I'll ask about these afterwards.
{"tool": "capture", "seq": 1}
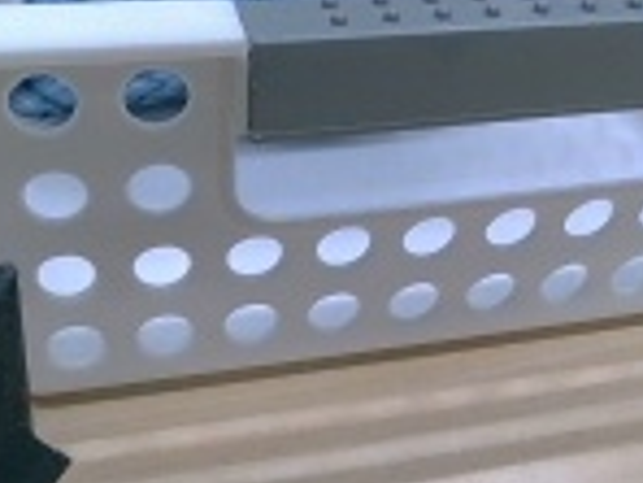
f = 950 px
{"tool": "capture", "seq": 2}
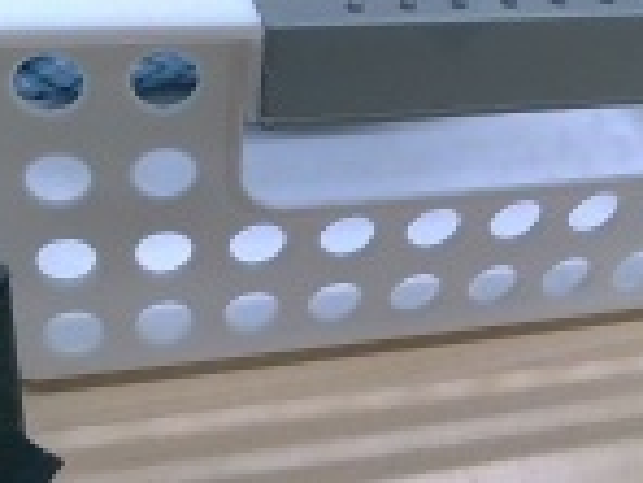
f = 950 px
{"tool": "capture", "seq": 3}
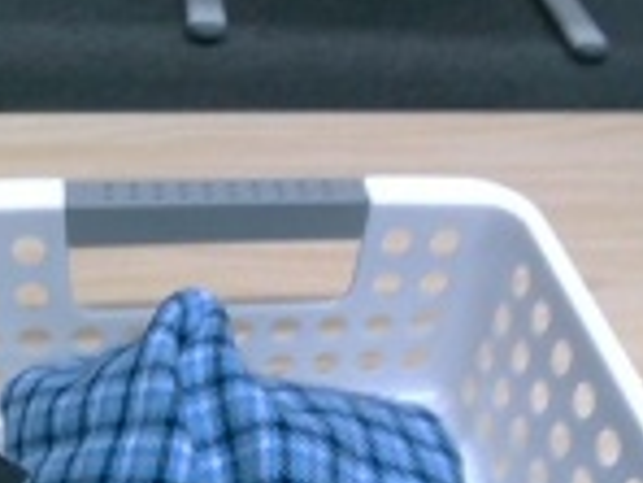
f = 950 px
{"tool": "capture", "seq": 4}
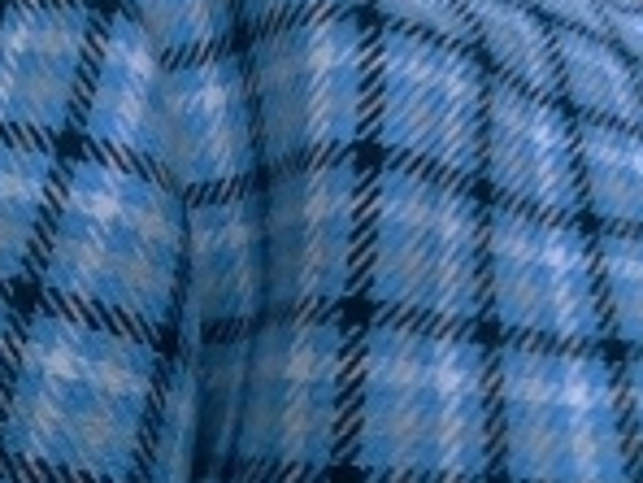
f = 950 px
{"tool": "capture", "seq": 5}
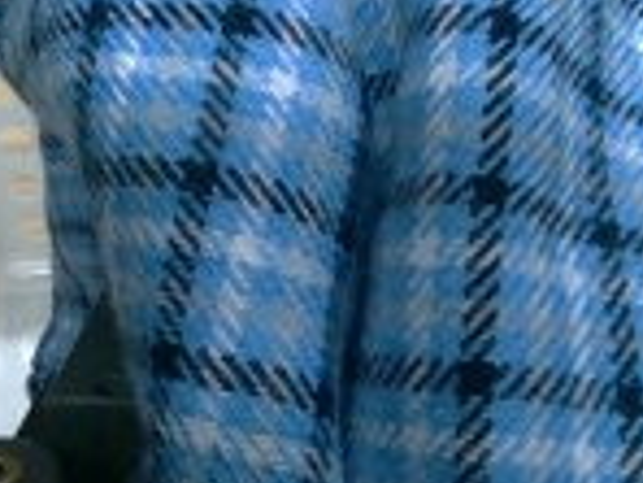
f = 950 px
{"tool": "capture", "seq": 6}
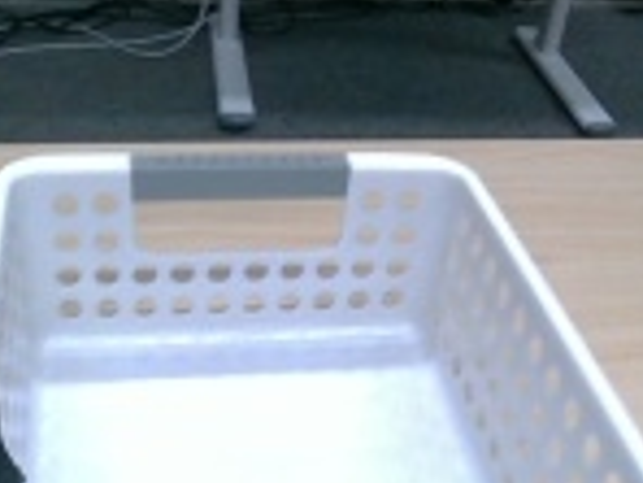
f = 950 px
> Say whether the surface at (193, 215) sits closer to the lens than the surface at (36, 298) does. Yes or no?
No
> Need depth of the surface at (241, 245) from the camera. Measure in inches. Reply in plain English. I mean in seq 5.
The depth is 2.3 inches.
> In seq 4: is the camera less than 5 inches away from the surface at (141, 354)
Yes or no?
Yes
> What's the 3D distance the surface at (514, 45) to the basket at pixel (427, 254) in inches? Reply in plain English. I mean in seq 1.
Roughly 1.9 inches.
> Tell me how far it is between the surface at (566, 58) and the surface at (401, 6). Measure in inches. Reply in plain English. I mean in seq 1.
approx 0.9 inches
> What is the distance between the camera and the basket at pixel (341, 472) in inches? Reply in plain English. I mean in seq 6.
Somewhere near 12.7 inches.
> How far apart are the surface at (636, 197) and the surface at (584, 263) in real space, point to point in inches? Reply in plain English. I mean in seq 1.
My estimate is 0.6 inches.
